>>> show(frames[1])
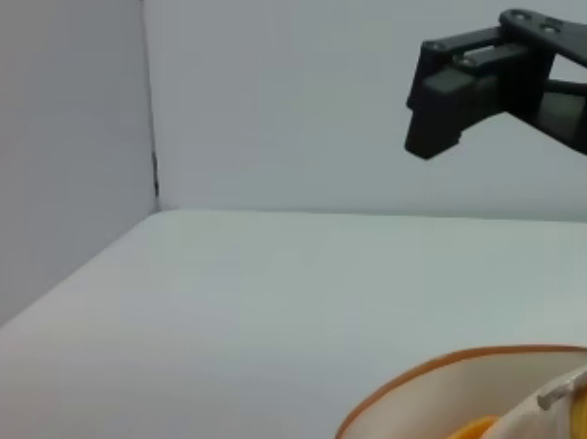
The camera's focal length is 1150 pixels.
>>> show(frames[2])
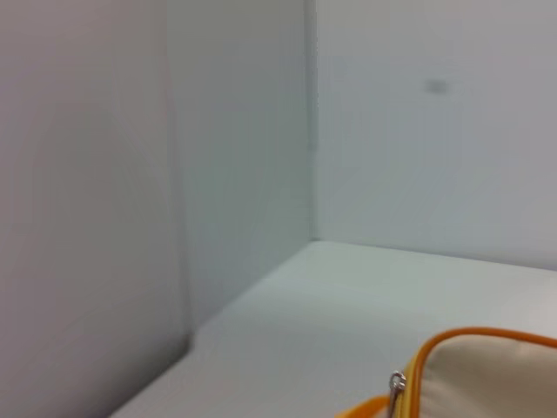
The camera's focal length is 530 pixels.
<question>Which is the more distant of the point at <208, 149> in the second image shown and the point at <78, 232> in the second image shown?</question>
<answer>The point at <208, 149> in the second image shown lies farther out.</answer>
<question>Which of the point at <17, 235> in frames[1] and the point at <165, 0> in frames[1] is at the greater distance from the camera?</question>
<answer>The point at <165, 0> in frames[1], I'd say.</answer>
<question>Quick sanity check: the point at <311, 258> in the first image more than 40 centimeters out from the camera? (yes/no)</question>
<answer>Yes</answer>
